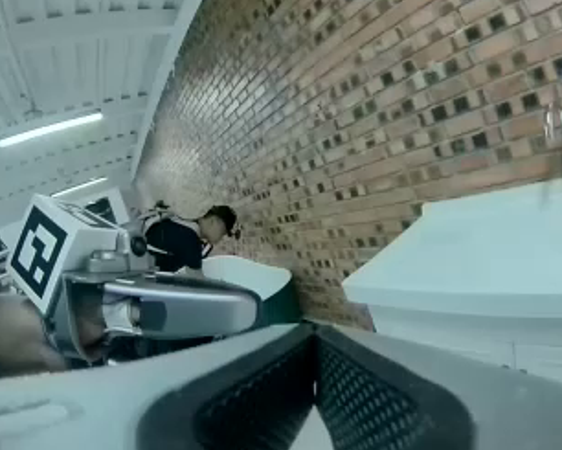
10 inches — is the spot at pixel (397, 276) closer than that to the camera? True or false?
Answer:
False
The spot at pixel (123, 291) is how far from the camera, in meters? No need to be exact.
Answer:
About 0.16 meters
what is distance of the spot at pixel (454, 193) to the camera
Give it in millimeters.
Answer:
About 808 millimeters
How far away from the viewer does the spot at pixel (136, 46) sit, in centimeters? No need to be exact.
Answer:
About 232 centimeters
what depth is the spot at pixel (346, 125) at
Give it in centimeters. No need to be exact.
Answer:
About 105 centimeters
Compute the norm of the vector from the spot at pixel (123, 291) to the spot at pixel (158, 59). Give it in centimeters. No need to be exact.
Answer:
About 338 centimeters
